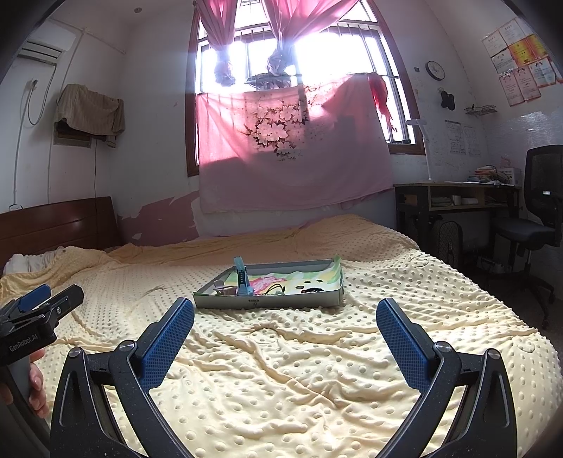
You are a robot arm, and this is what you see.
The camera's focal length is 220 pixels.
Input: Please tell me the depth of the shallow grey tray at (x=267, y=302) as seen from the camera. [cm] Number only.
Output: 43.6
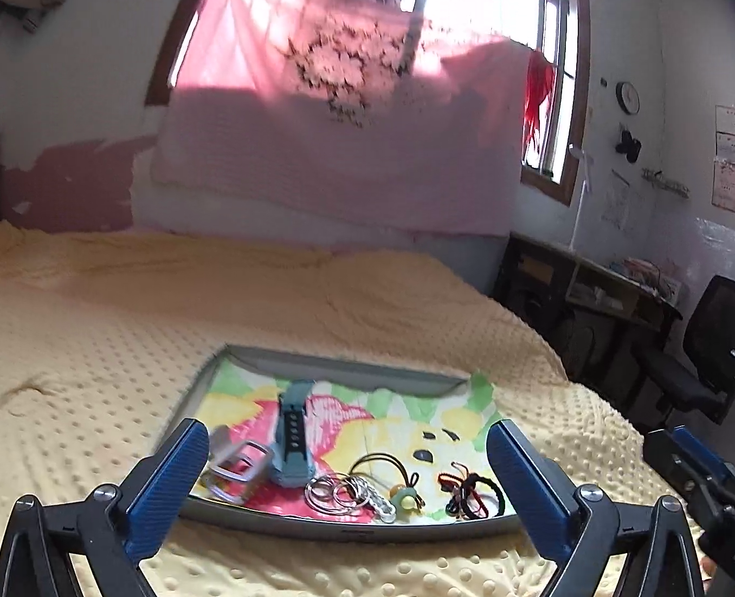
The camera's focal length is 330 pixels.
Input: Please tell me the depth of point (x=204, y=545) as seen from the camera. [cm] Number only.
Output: 16.6
